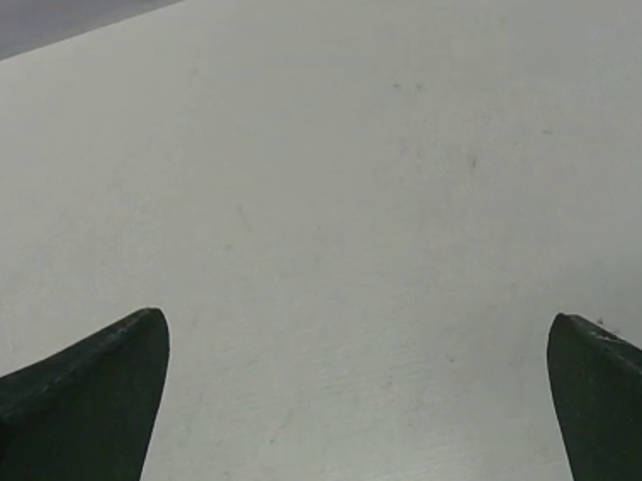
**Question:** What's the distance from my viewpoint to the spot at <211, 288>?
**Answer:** ~47.0 cm

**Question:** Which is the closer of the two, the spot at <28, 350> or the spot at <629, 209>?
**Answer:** The spot at <629, 209>

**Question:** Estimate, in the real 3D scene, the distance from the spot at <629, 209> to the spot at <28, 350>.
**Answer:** ~42.5 cm

